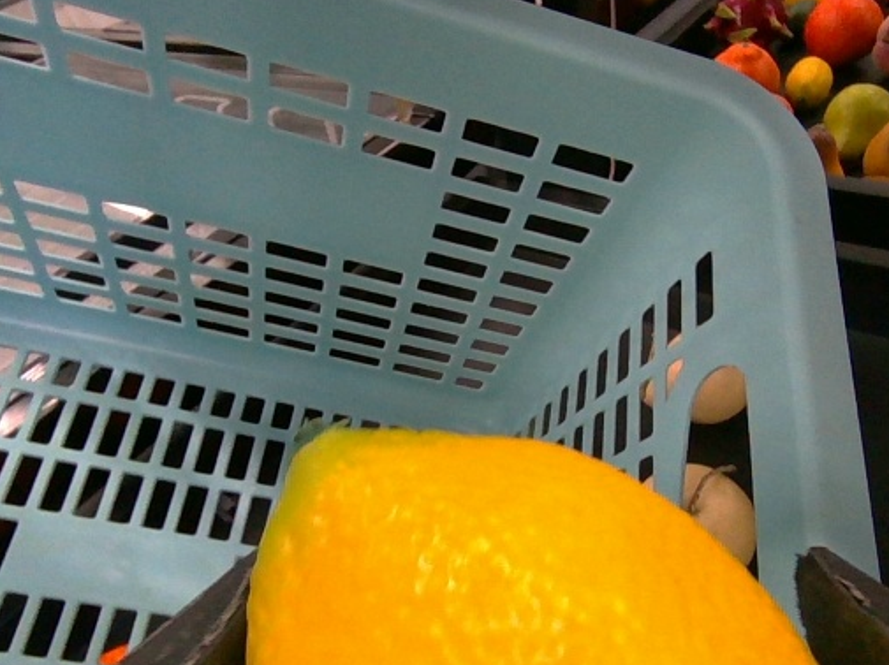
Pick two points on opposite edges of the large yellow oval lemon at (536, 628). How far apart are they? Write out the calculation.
True size ≈ 6.2 cm
Edges: (249, 628), (794, 628)
Size in the image = 794 − 249 = 545 px
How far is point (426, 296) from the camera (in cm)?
27.5
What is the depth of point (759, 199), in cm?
19.3
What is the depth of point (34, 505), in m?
0.286
